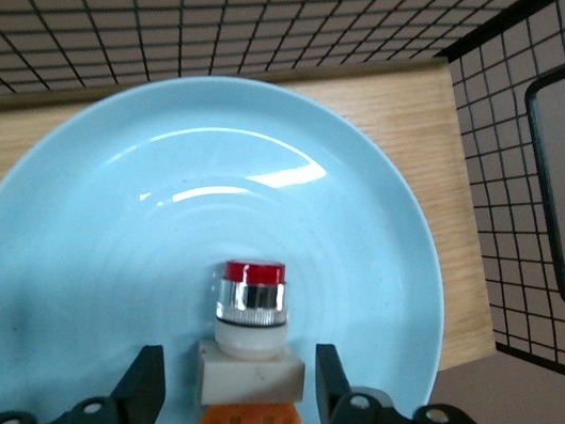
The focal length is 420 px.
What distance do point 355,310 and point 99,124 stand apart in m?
0.15

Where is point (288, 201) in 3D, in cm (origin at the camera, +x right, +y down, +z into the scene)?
(0.3, -0.5, 21.1)

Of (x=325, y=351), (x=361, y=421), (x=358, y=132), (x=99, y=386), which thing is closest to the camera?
(x=361, y=421)

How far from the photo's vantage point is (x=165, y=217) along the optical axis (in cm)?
19.2

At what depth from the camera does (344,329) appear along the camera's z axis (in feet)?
0.70

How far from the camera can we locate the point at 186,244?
7.61 inches

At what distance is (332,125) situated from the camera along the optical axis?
0.663ft

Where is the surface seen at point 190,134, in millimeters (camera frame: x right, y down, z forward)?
(-44, -37, 195)

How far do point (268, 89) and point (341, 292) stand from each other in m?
0.11

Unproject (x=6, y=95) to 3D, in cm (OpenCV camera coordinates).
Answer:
(-15.8, -6.7, 22.9)

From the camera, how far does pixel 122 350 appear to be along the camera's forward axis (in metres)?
0.18

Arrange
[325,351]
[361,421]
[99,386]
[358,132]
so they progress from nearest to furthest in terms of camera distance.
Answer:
[361,421] → [325,351] → [99,386] → [358,132]

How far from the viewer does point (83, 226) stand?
18.0 cm

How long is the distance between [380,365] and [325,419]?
0.09 m

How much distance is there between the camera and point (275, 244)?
0.21m

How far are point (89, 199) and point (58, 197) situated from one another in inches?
0.50

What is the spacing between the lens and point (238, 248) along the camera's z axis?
201 millimetres

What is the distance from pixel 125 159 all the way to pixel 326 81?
0.457 feet

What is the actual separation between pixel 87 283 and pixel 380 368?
5.81 inches

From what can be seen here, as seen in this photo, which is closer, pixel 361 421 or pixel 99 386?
pixel 361 421

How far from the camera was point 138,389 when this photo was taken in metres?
0.13

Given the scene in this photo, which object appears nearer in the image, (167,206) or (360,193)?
(167,206)
